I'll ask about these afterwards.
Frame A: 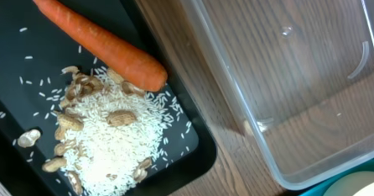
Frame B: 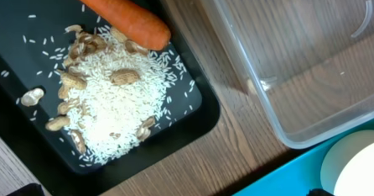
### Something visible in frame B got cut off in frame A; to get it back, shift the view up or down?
Down

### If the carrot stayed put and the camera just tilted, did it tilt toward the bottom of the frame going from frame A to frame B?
Yes

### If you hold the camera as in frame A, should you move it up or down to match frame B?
Down

